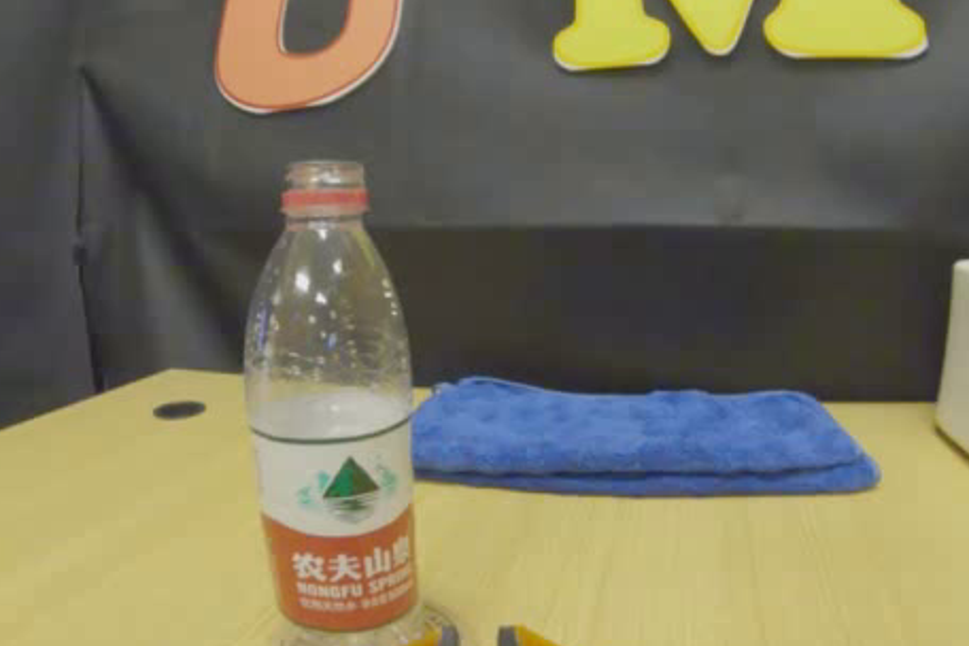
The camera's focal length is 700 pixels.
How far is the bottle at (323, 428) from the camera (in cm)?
23.9
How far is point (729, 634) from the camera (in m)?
0.281
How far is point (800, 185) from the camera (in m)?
0.562
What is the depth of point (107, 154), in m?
0.860
